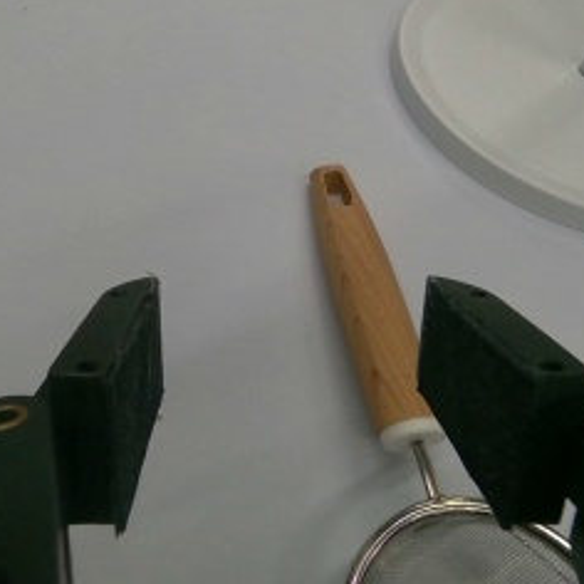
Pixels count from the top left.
How broad is the light brown wooden handle in inches?
Approx. 0.8 inches.
Where along the depth axis is the light brown wooden handle, counting from the camera in inches?
Approx. 7.1 inches.
